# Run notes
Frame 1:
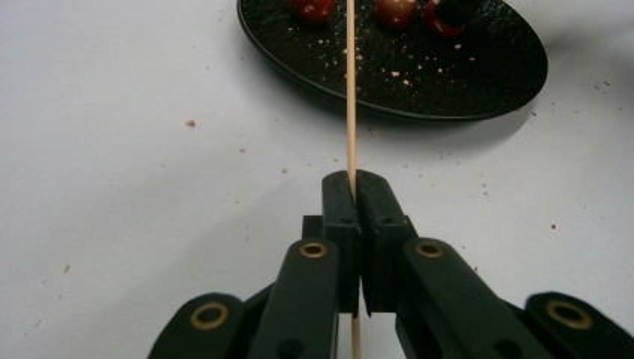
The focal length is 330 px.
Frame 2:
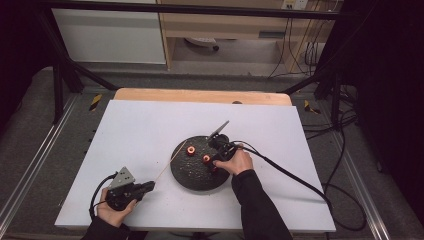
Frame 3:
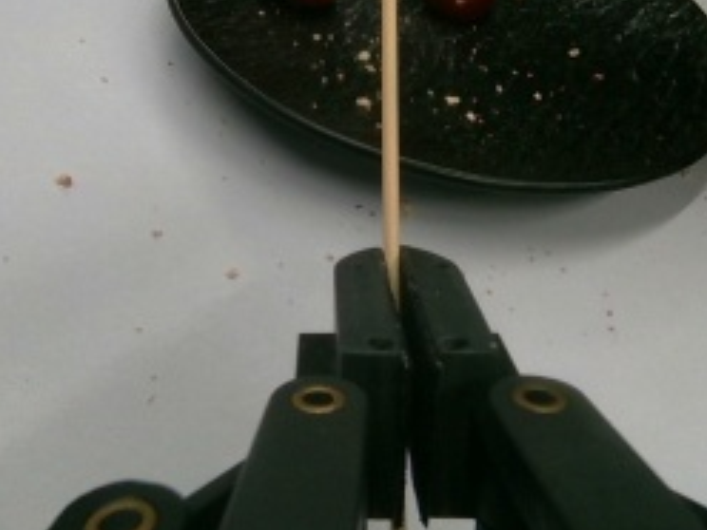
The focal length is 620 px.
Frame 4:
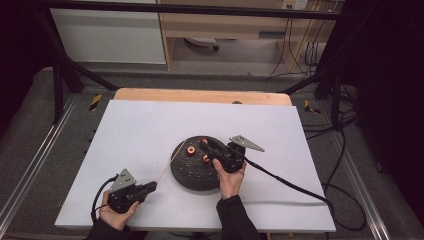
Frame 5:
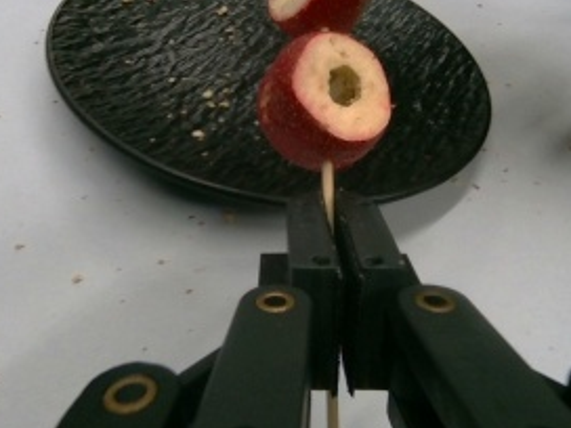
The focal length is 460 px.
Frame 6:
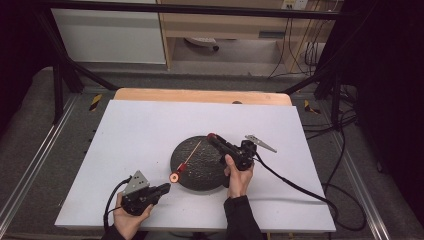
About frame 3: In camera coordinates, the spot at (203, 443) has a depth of 13.1 centimeters.
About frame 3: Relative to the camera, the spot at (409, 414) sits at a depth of 8.3 centimeters.
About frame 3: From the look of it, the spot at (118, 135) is 18.5 centimeters from the camera.
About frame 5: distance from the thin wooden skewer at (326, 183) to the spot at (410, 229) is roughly 9.8 centimeters
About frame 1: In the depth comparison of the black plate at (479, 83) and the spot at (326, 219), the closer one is the spot at (326, 219).
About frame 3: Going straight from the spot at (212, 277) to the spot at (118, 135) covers 6.1 centimeters.
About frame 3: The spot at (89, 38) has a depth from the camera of 21.2 centimeters.
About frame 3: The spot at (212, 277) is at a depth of 15.8 centimeters.
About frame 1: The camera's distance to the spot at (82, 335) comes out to 10.7 centimeters.
